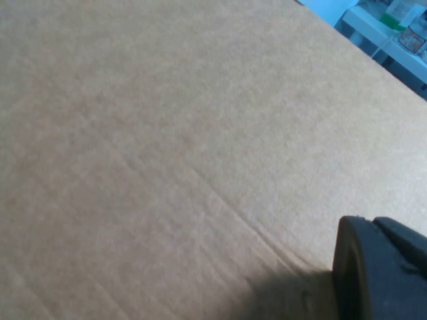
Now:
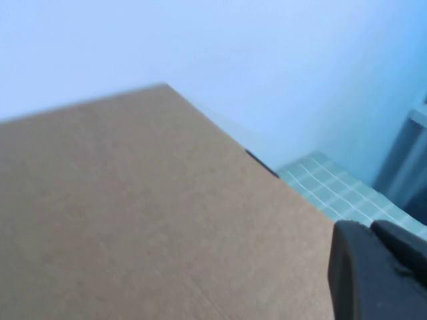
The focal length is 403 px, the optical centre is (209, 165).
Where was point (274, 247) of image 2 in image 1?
[315, 101]
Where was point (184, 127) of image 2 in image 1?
out of view
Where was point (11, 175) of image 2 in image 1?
out of view
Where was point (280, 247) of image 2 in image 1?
[324, 101]
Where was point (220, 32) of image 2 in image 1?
out of view
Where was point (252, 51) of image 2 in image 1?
out of view
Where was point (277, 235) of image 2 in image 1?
[315, 82]
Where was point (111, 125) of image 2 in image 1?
out of view
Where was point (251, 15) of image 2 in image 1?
out of view
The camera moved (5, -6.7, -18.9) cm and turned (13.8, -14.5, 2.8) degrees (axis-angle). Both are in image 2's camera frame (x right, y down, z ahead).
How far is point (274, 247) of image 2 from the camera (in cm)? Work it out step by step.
In image 1: (315, 101)
Lens distortion: small
Without the rotation = (315, 101) rotated by (-13.8, 14.5, -2.8) degrees = (432, 189)
Disparity in x = 432 - 274 = 158 px
Pixels from centre = 432 - 209 = 223 px
Depth = (focal length × move right - pixels from centre × move ahead) / disparity = (403 × 5 - 223 × (-18.9)) / 158 = (2015 - (-4214.7)) / 158 = 6229.7 / 158 = 39.4 cm
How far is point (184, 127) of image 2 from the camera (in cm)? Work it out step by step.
In image 1: out of view, so can't triangulate
Depth by eye ≈ 53.3 cm
